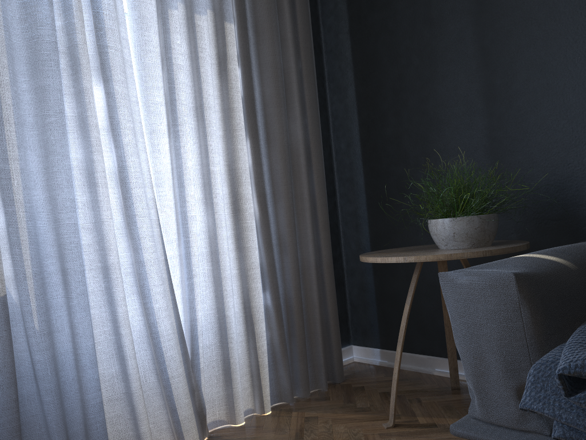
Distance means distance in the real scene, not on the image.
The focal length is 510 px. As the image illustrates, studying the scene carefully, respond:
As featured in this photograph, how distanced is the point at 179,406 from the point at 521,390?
110 centimetres

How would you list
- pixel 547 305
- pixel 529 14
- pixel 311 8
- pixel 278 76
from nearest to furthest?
pixel 547 305
pixel 529 14
pixel 278 76
pixel 311 8

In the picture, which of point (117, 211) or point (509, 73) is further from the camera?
point (509, 73)

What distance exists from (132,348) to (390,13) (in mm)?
1868

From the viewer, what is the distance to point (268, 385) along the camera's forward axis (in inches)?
80.9

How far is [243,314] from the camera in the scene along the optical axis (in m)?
2.05

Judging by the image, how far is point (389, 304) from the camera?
2.52 meters

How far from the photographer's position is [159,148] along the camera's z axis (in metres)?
1.83

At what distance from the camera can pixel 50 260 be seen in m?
1.56

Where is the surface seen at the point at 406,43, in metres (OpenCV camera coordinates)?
(0.52, -0.85, 2.34)

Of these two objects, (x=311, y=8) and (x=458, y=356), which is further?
(x=311, y=8)

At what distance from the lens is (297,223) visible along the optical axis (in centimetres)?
227

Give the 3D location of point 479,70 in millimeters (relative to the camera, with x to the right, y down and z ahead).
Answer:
(769, -651, 2094)

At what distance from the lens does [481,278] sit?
3.92 feet

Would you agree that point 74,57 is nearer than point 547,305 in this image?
No

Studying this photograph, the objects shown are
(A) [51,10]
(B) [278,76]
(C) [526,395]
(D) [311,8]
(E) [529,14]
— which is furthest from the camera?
(D) [311,8]

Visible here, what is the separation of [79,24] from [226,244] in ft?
2.95

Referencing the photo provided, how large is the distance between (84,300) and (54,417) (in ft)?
1.13

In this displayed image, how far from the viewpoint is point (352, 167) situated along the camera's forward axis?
263 centimetres

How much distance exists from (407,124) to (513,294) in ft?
4.50

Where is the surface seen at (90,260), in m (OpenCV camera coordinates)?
(-0.65, 0.10, 1.61)

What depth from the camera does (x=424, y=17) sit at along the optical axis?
7.43ft

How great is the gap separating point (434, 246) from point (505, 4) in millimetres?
990
